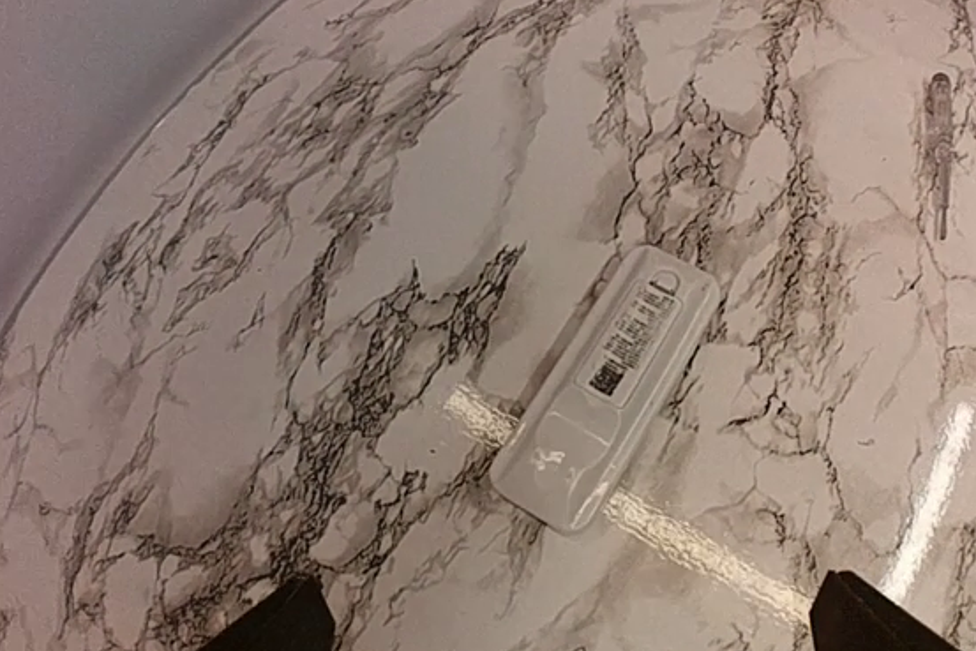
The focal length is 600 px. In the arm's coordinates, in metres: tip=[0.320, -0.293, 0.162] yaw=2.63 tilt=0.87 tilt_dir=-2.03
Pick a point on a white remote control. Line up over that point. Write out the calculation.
White remote control: pixel (576, 441)
Spot straight below the gripper: (596, 592)
Offset right in the picture ≈ -0.006 m
Offset up in the picture ≈ 0.062 m
Picture right, in the arm's axes = (cos(yaw), sin(yaw)) = (cos(2.63), sin(2.63)) = (-0.872, 0.490)
Picture up, in the arm's axes = (-sin(yaw), cos(yaw)) = (-0.490, -0.872)
Move = offset right · picture right + offset up · picture up = -0.006 · (-0.872, 0.490) + 0.062 · (-0.490, -0.872) = (-0.025, -0.057) m
Goal = tip + move = (0.320, -0.293) + (-0.025, -0.057) = (0.295, -0.350) m
Distance to move = √((-0.025)² + (-0.057)²) = 0.062 m
Lined up before the move (within 0.02 m)? 0.062 ≥ 0.02, so no
